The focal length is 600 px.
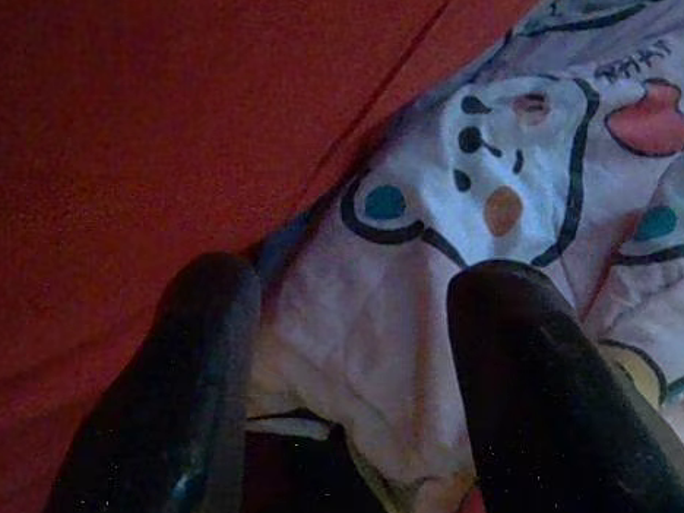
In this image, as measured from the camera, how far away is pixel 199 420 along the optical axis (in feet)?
0.20

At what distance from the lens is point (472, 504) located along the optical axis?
25.2 centimetres

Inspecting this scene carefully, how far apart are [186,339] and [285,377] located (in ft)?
0.79

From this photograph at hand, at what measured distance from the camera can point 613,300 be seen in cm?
27.3

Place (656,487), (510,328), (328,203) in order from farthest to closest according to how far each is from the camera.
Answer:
(328,203) > (510,328) > (656,487)

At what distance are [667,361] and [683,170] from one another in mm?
106

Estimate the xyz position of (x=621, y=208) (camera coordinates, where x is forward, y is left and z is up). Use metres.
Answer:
(0.313, -0.145, 0.025)

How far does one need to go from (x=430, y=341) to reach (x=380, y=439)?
0.06 m

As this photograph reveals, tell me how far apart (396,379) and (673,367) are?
0.383ft

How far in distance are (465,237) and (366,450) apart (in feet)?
0.39

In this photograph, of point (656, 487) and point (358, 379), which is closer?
point (656, 487)

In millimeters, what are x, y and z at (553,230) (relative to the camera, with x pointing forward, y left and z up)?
(315, -110, 14)

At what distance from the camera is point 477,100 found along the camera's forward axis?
34.2 cm

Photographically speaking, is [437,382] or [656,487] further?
[437,382]

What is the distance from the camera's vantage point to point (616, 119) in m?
0.34

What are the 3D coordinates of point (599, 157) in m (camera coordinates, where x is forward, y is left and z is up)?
(0.336, -0.144, 0.056)

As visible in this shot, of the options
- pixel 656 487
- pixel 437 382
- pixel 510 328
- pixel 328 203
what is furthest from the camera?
pixel 328 203

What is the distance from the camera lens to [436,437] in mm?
267

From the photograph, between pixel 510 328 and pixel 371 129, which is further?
pixel 371 129

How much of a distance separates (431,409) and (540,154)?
0.521ft

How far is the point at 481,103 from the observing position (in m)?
0.34

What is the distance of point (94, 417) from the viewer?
63 mm

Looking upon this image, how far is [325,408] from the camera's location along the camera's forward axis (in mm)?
305
